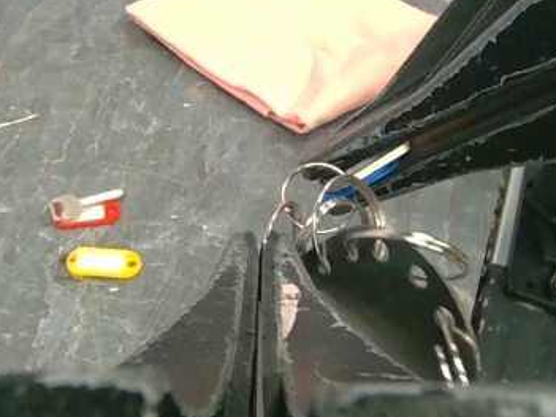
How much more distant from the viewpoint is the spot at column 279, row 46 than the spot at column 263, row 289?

0.50 m.

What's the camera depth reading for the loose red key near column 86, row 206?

0.49 m.

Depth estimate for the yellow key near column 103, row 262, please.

0.46 m.

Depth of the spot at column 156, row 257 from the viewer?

0.47 m.

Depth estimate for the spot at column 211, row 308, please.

0.10 m.

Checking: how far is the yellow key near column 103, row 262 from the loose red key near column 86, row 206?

0.05 m.

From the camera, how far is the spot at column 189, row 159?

0.53 m.

